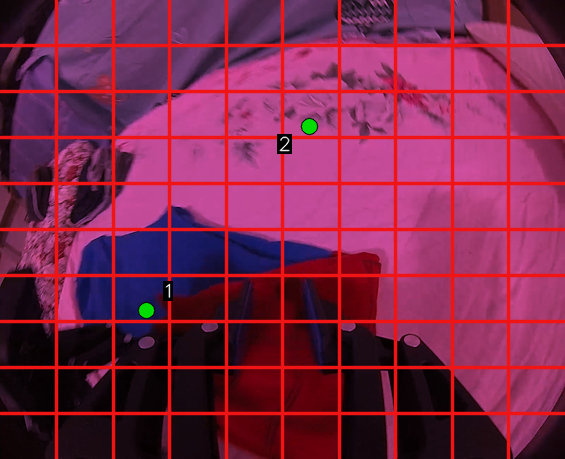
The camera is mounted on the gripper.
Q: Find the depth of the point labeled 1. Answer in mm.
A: 202
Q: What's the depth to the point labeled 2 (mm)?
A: 249
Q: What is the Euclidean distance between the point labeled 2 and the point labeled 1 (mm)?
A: 293
